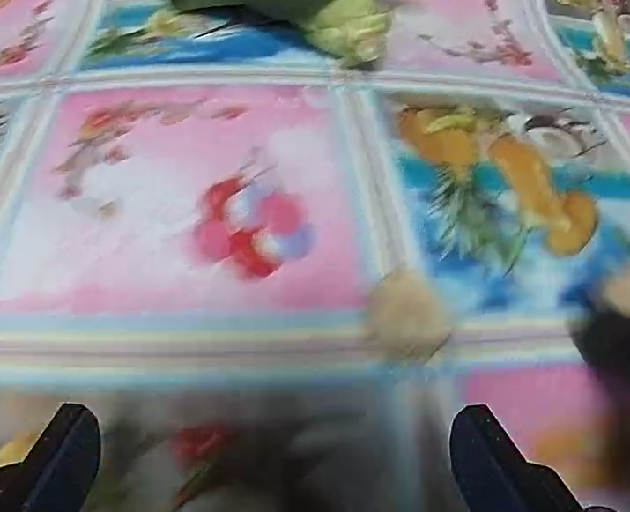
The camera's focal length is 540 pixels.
Looking through the camera, the spot at (251,311) is about 0.16 metres away.
The spot at (621,325) is at a depth of 0.16 metres.
A straight line from the spot at (621,325) to the spot at (468,2) would be 0.23 metres long.
The camera is separated from the spot at (354,7) by 0.23 metres.
Looking at the spot at (79,61) and the spot at (478,23), what sits nearer the lens is the spot at (79,61).
Of the spot at (306,309) and the spot at (468,2), the one in front from the camera's view is the spot at (306,309).
